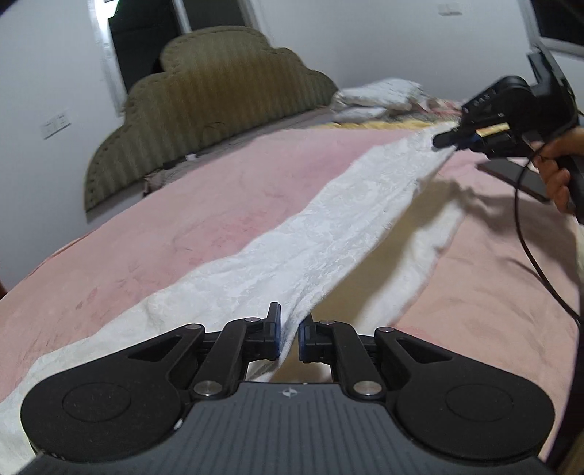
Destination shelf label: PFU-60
### What's the depth to the spot at (476, 147) in centimeters? Digits only.
21.4

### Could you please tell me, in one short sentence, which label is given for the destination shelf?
The destination shelf label is PFU-60.

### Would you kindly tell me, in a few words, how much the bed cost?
Can't tell from the photo

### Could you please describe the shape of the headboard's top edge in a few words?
Curved, raised in the middle

### Does the pink bed at pixel (219, 190) lie beyond 110 cm of the camera? Reply YES or NO.
NO

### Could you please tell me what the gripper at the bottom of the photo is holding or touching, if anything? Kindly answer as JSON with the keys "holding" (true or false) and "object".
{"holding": true, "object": "white cloth"}

### What is the distance between the spot at (125, 111) and the pink bed at pixel (219, 190), measured point to point in centimeters? Digits only.
116.5

